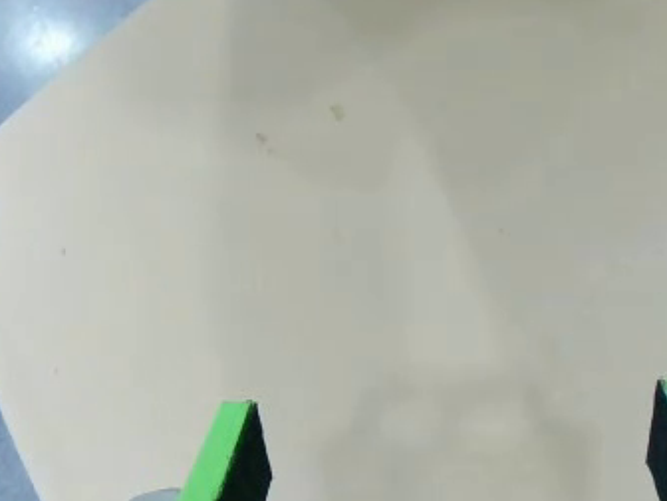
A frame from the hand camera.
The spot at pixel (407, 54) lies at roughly 18.5 in from the camera.
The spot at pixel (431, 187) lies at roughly 17.9 in from the camera.
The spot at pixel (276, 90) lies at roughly 19.6 in from the camera.
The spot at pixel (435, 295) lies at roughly 17.6 in from the camera.
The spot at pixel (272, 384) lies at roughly 18.7 in from the camera.
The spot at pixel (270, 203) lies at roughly 19.3 in from the camera.
